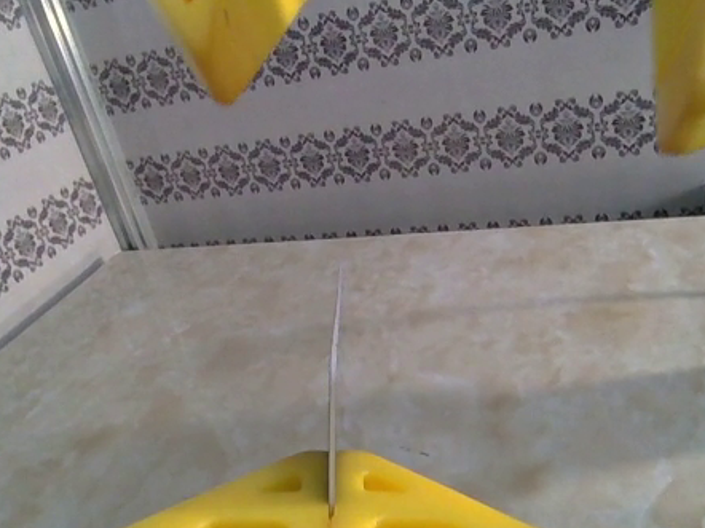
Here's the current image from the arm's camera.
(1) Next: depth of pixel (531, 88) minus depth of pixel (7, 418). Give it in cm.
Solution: 12.5
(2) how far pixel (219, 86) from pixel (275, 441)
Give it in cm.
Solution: 37.5
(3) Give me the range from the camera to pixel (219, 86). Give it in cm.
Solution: 10.7
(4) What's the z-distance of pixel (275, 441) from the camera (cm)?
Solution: 44.6
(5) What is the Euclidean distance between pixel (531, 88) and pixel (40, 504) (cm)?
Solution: 58.8
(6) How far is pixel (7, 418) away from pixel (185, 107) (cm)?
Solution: 43.0
